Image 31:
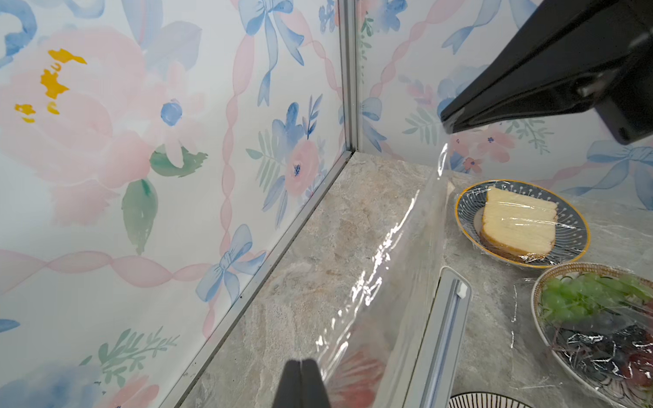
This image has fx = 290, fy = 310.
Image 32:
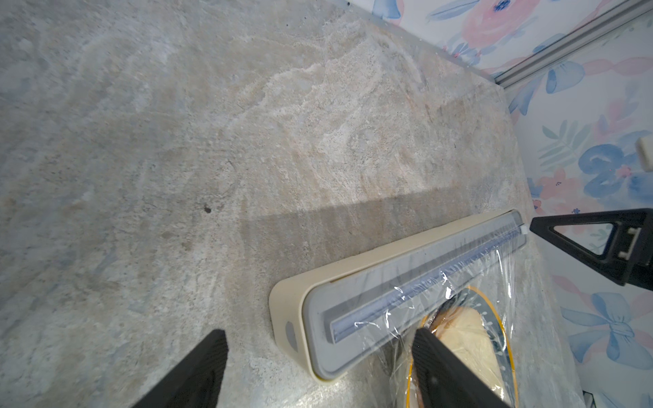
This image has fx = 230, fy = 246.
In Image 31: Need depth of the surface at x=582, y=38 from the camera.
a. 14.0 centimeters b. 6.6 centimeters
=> a
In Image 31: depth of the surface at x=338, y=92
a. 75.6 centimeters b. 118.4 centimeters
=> a
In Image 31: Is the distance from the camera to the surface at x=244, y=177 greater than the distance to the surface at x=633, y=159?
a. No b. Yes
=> a
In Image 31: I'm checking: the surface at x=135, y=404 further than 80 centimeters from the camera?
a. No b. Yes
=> a
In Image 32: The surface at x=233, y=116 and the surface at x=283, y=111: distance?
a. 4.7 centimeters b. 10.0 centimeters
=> a
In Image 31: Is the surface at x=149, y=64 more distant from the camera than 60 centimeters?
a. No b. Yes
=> a
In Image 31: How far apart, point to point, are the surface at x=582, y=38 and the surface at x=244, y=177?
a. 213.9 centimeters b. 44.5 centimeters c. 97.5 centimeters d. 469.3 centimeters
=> b
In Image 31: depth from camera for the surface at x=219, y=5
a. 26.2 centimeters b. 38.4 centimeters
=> b
